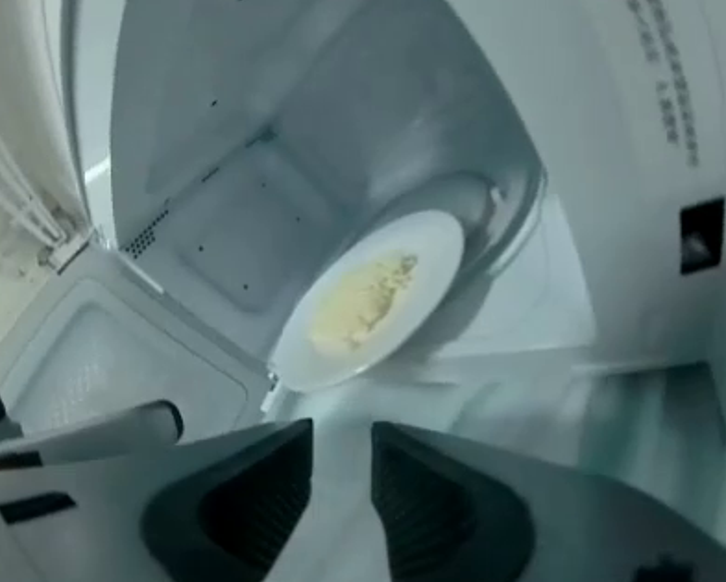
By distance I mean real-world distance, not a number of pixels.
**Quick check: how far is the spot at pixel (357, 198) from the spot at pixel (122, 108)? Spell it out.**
Three hundred twenty-eight millimetres.

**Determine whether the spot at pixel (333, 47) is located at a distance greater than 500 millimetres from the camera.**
No.

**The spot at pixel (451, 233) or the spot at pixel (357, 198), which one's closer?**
The spot at pixel (451, 233).

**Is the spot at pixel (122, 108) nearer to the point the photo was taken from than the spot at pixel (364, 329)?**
Yes.

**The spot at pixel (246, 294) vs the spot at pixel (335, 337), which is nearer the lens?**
The spot at pixel (335, 337).

